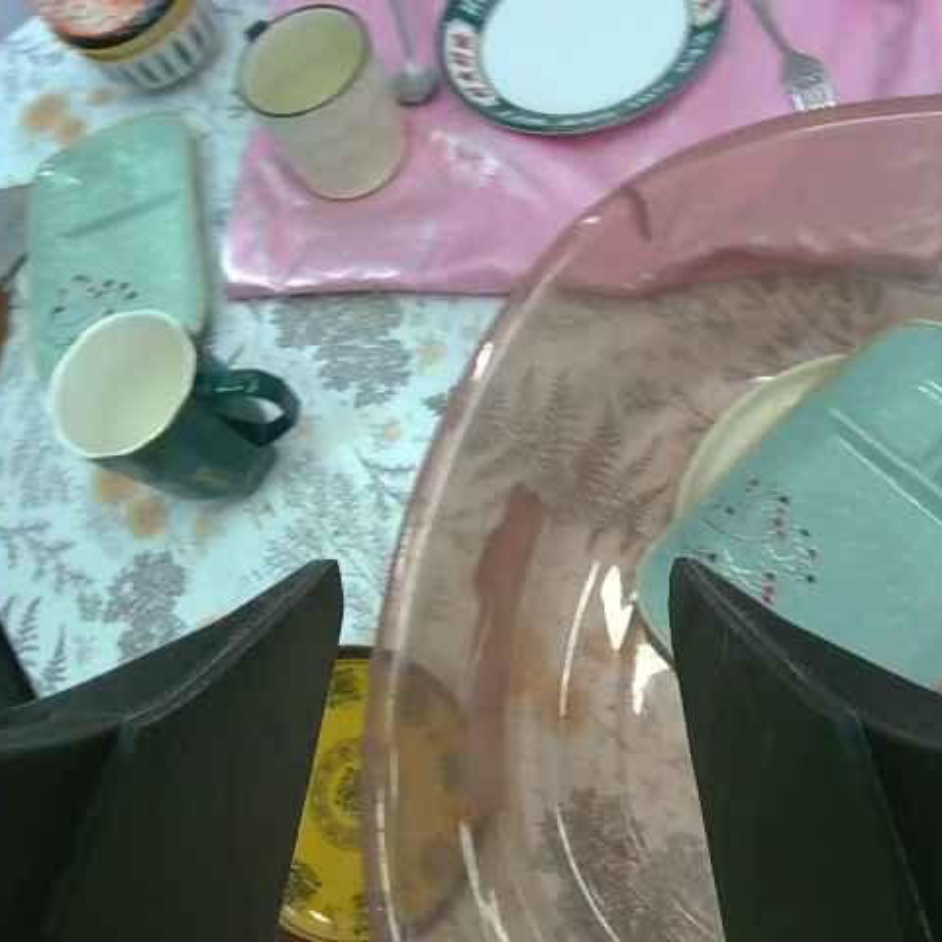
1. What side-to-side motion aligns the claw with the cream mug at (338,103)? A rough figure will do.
104 millimetres to the left
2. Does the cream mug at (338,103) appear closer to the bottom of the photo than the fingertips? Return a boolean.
false
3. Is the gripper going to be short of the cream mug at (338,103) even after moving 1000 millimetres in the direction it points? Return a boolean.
false
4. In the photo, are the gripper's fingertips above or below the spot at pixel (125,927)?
above
